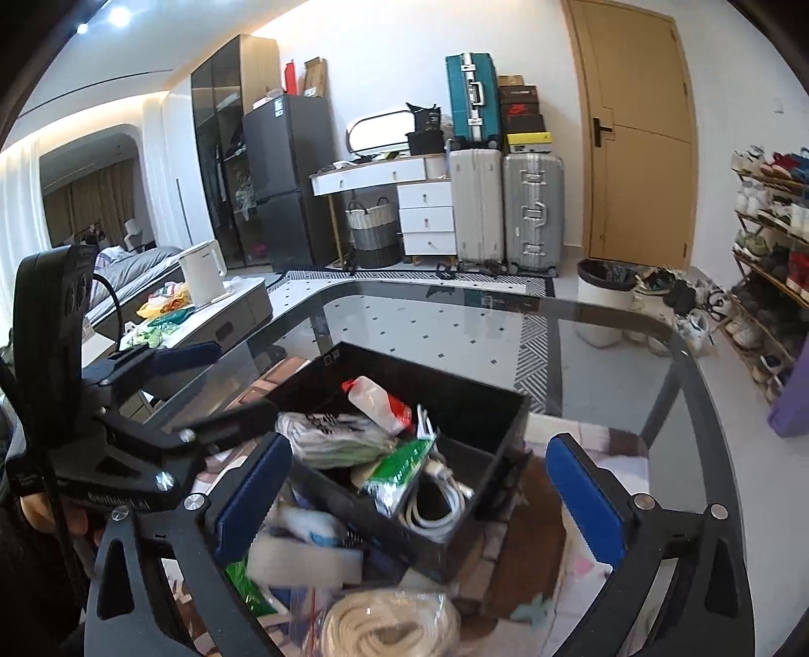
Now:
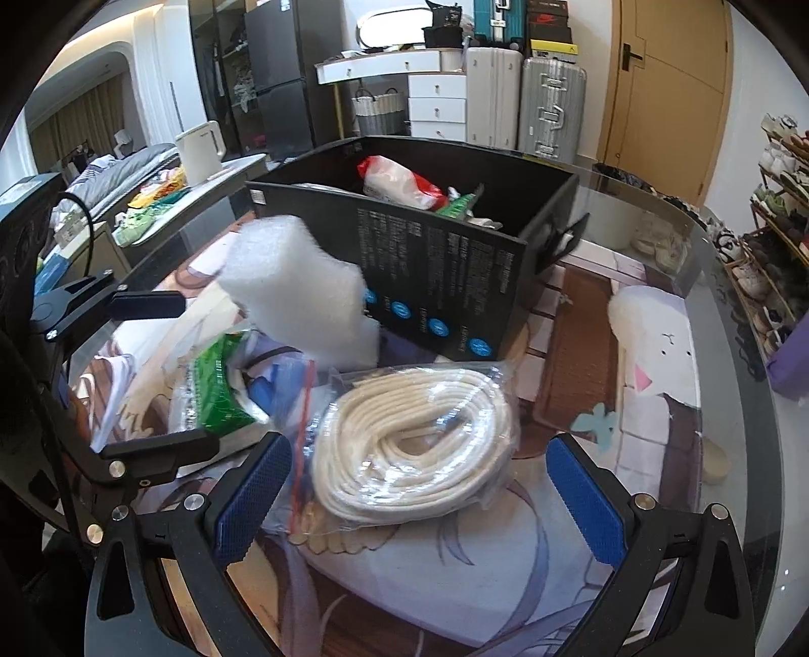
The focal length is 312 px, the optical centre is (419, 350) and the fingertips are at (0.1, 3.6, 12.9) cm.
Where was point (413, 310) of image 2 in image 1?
[385, 544]
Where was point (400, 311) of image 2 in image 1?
[375, 542]
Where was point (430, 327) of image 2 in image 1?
[399, 556]
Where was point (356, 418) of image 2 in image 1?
[348, 620]
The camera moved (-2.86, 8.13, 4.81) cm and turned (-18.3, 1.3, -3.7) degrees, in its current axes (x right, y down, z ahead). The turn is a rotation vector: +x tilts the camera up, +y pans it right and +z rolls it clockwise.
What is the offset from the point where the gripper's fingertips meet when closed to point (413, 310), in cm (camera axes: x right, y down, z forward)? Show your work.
Match in image 1: (385, 544)
Lens distortion: too large to triangulate
Estimated depth ≈ 14.6 cm
Right of the camera = (x − centre x) × depth / focal length = (413 − 419) × 14.6 / 312 = -0.3 cm
Down from the camera = (y − centre y) × depth / focal length = (310 − 350) × 14.6 / 312 = -1.9 cm
From the fingertips = (right, down, depth) − fingertips = (-0.3, -1.9, 14.6) − (0.1, 3.6, 12.9) = (-0.4, -5.5, 1.7) cm
Between the fingers? no
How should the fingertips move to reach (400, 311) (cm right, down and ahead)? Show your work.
Match in image 1: (375, 542)
Lens distortion: too large to triangulate
Estimated depth ≈ 15.2 cm
Right of the camera = (x − centre x) × depth / focal length = (400 − 419) × 15.2 / 312 = -0.9 cm
Down from the camera = (y − centre y) × depth / focal length = (311 − 350) × 15.2 / 312 = -1.9 cm
From the fingertips = (right, down, depth) − fingertips = (-0.9, -1.9, 15.2) − (0.1, 3.6, 12.9) = (-1.0, -5.5, 2.3) cm
Between the fingers? no
